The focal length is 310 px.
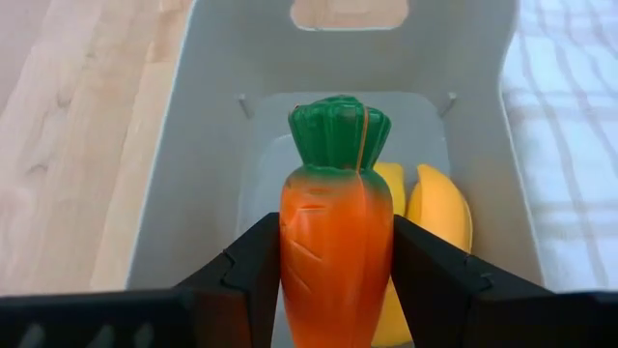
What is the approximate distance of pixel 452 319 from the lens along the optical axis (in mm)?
68

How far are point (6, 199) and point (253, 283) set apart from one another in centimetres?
22.2

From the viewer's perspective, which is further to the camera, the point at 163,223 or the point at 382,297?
the point at 163,223

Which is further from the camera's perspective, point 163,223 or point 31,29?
point 31,29

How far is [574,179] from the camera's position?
153mm

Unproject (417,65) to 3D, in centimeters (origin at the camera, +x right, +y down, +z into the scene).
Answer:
(6.1, -6.4, 18.0)

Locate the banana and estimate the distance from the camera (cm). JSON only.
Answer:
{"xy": [443, 205], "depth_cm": 14.7}

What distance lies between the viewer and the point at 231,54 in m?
0.166

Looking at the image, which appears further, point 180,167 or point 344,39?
point 344,39

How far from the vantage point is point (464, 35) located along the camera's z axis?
0.152 metres

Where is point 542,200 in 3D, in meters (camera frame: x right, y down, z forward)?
(0.113, 0.012, 0.152)

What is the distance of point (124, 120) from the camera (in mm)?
213

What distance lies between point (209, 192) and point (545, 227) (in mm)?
166

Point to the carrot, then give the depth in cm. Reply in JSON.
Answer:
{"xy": [337, 253], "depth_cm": 8.5}

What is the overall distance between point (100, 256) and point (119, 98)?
112 mm

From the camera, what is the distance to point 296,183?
0.093 m

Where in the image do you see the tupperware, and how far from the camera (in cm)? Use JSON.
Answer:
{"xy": [202, 115], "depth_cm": 15.1}

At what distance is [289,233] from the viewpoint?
89 mm

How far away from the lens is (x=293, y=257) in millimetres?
88
